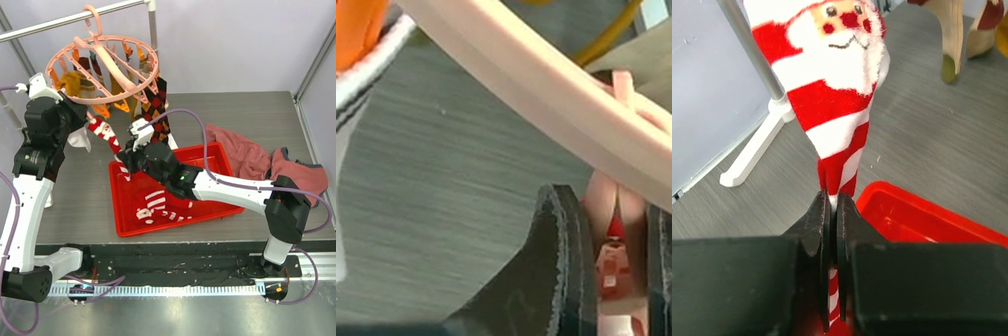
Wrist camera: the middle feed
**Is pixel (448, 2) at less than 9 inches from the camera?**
Yes.

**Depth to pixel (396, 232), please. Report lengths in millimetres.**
Approximately 513 millimetres.

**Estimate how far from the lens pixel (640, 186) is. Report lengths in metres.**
Approximately 0.110 metres.

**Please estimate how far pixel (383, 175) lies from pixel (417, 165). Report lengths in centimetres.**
Approximately 2.6 centimetres.

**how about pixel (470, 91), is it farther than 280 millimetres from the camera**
Yes.

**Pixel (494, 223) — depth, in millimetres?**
Approximately 535 millimetres.

